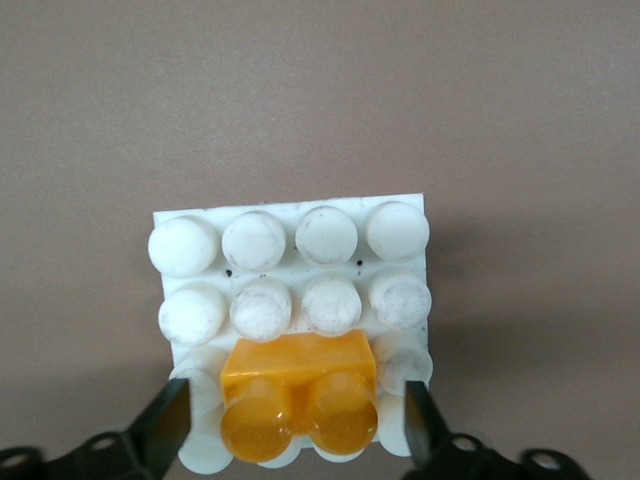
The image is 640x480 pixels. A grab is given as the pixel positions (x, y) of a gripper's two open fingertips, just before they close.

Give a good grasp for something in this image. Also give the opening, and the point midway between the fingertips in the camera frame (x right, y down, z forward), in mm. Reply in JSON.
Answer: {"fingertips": [[295, 326], [303, 441]], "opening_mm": 54, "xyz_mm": [-10, 62, 170]}

